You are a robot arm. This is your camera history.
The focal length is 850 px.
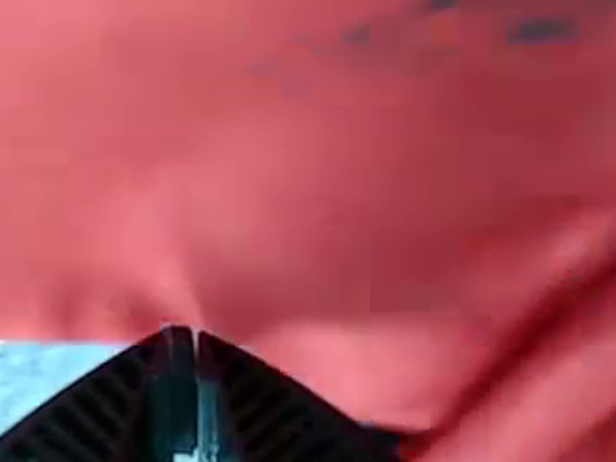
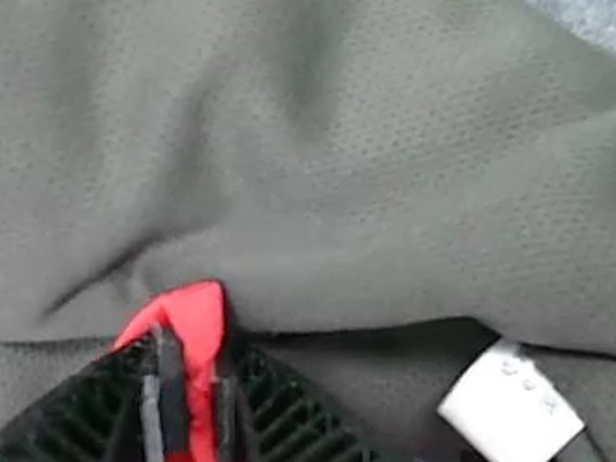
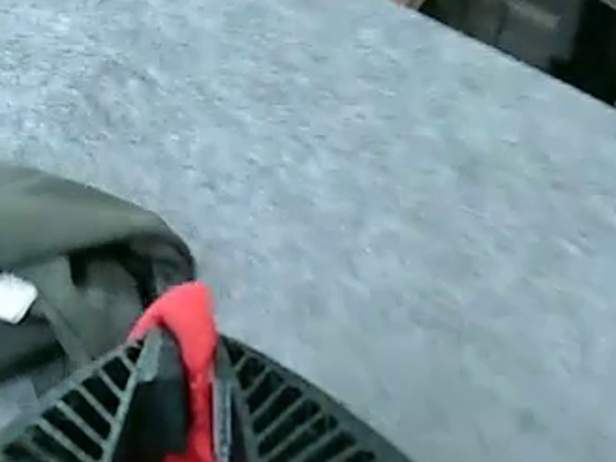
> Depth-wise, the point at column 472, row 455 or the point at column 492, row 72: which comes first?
The point at column 472, row 455
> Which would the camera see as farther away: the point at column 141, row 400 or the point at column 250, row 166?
The point at column 250, row 166
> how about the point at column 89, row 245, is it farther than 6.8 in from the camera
Yes
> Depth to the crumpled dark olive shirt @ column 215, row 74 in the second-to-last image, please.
About 5.2 in
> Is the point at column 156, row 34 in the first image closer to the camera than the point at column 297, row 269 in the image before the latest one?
Yes
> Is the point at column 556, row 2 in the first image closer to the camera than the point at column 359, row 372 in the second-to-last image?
Yes
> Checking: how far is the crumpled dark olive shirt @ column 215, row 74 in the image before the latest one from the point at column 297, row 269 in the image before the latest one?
About 1.3 in
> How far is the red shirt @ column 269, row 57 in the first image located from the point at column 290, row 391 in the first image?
About 1.8 in
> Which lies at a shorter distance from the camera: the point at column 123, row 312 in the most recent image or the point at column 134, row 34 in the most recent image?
The point at column 123, row 312 in the most recent image
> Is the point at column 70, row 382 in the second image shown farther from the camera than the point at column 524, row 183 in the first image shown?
No
